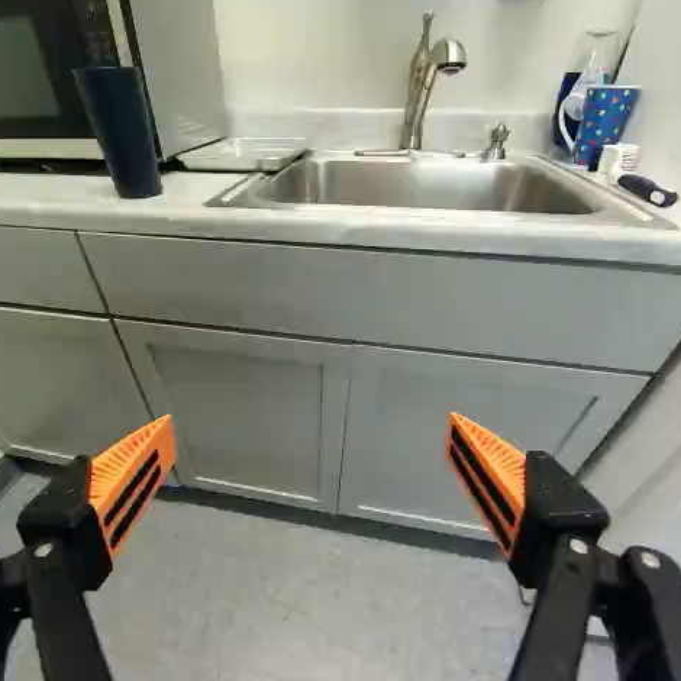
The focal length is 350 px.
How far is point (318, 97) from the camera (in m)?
0.901
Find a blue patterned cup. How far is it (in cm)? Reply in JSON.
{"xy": [606, 126], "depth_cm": 67.1}
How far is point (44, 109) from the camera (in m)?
0.626
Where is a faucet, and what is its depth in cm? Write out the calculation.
Pixel: (423, 83)
Edge pixels: (414, 150), (445, 38)
Apparent size = √((445 - 414)² + (150 - 38)²) = 116 px
Physical size ≈ 23.2 cm
Depth = focal length · physical size / apparent size = 350 · 23.2 / 116 = 70.0 cm
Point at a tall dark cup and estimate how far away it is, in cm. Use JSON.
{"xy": [122, 135], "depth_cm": 49.8}
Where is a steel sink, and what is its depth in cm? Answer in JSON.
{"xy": [425, 186], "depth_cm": 82.8}
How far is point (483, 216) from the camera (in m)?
0.460
